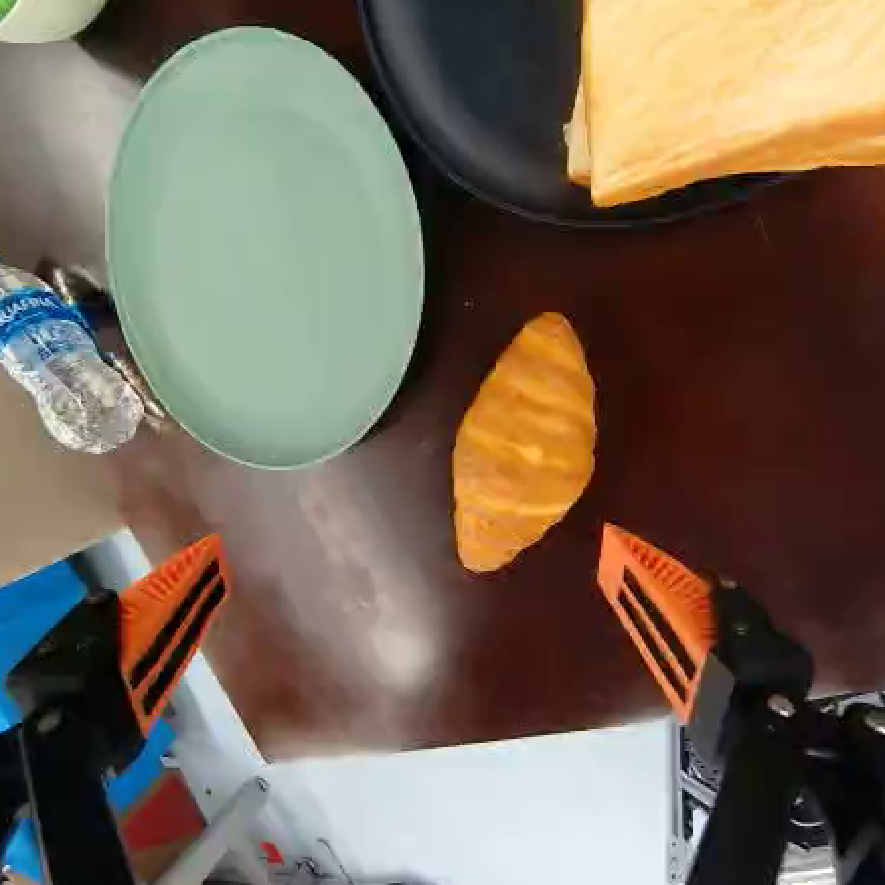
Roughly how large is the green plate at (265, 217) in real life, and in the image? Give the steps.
Actual size ≈ 25.4 cm
Edge pixels: (265, 28), (265, 469)
Size in the image = 469 - 28 = 441 px
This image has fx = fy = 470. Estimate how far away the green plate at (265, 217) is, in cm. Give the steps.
Depth = focal length · actual size / size in the image = 470 · 25.4 / 441 = 27.1 cm
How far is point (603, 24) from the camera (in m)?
0.17
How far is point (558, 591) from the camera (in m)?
0.28
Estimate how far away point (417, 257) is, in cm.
24.6
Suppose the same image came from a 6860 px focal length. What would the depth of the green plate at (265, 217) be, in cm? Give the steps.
Depth = focal length · actual size / size in the image = 6860 · 25.4 / 441 = 395.1 cm
